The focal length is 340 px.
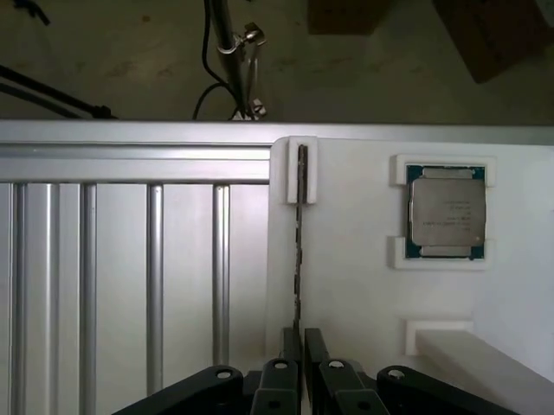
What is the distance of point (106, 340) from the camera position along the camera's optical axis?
0.20 m

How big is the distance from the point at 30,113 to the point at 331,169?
45.61 inches

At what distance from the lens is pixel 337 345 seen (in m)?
0.20

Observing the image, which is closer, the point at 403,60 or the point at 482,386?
the point at 482,386

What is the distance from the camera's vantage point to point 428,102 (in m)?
1.07

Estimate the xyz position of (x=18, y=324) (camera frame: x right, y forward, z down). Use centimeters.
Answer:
(-15.3, 20.0, 6.7)

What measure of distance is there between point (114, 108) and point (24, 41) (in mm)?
349

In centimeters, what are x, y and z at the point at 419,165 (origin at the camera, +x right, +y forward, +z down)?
(8.0, 19.0, -2.6)

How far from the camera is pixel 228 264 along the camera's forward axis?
206 mm

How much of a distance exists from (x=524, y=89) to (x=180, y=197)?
4.237ft

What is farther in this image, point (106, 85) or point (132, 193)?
point (106, 85)

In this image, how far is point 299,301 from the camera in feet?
0.64

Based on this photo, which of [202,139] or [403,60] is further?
[403,60]

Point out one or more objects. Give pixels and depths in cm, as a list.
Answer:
- white holder (402, 260): 19.1 cm
- ram (299, 243): 19.0 cm
- processor (446, 212): 18.7 cm

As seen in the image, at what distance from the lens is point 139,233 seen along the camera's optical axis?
0.20 metres

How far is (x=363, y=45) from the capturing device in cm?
107.5

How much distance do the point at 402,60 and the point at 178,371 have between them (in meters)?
1.14

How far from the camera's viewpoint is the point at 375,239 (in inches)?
7.81
